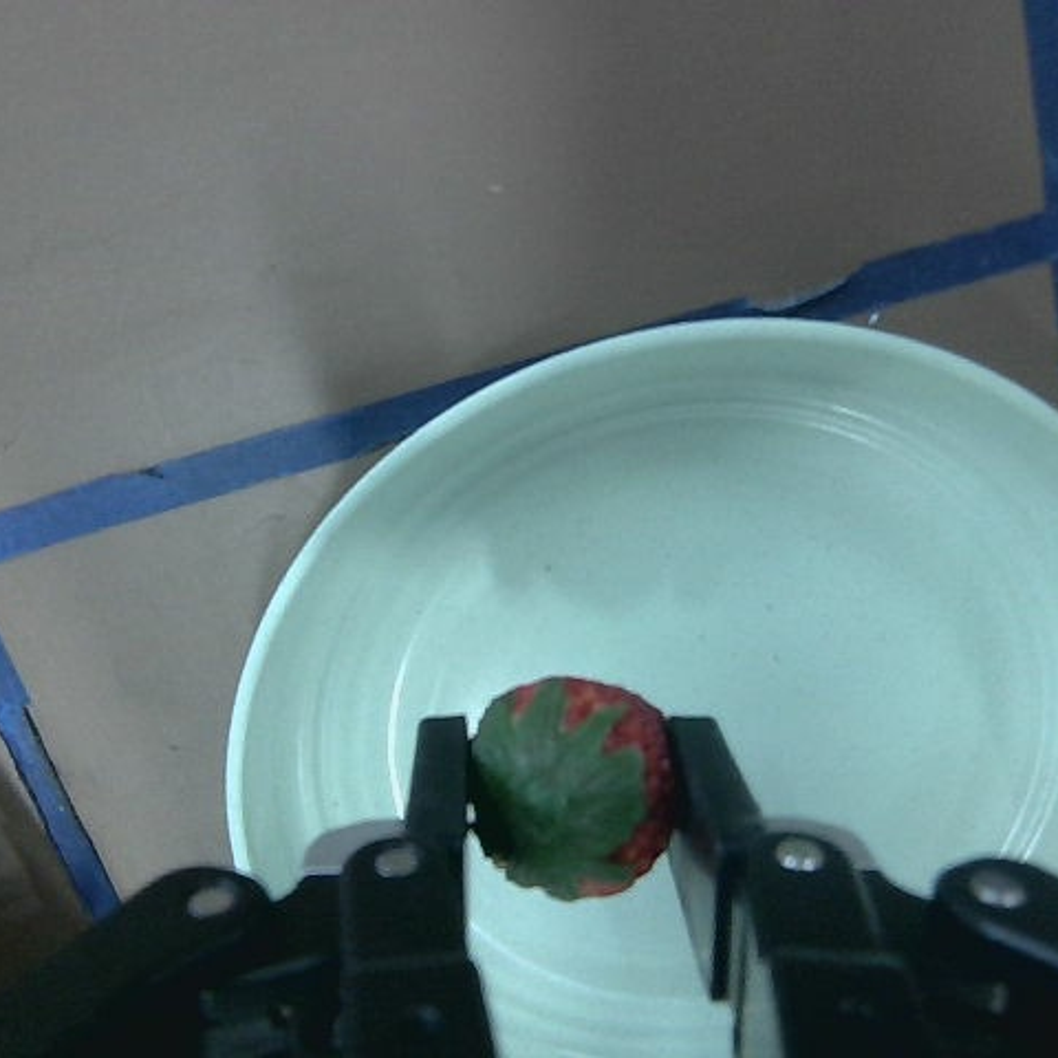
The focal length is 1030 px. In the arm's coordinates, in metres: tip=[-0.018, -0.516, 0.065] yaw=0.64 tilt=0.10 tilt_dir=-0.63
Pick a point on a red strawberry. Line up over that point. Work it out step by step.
Red strawberry: pixel (571, 792)
Spot straight below the gripper: (572, 775)
Error right in the image ≈ -0.002 m
Error up in the image ≈ 0.009 m
Image right, in the arm's axes = (cos(yaw), sin(yaw)) = (cos(0.64), sin(0.64)) = (0.802, 0.597)
Image up, in the arm's axes = (-sin(yaw), cos(yaw)) = (-0.597, 0.802)
Move = error right × image right + error up × image up = -0.002 × (0.802, 0.597) + 0.009 × (-0.597, 0.802) = (-0.007, 0.006) m
Target = tip + move = (-0.018, -0.516) + (-0.007, 0.006) = (-0.025, -0.510) m
Length of the move = √((-0.007)² + 0.006²) = 0.009 m
Lined up to begin with (within 0.02 m)? 0.009 < 0.02, so yes
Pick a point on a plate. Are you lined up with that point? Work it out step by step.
Plate: pixel (825, 538)
Spot straight below the gripper: (572, 775)
Error right in the image ≈ 0.056 m
Error up in the image ≈ 0.018 m
Image right, in the arm's axes = (cos(yaw), sin(yaw)) = (cos(0.64), sin(0.64)) = (0.802, 0.597)
Image up, in the arm's axes = (-sin(yaw), cos(yaw)) = (-0.597, 0.802)
Move = error right × image right + error up × image up = 0.056 × (0.802, 0.597) + 0.018 × (-0.597, 0.802) = (0.034, 0.048) m
Target = tip + move = (-0.018, -0.516) + (0.034, 0.048) = (0.016, -0.468) m
Length of the move = √(0.034² + 0.048²) = 0.059 m
Lined up (within 0.02 m)? 0.059 ≥ 0.02, so no
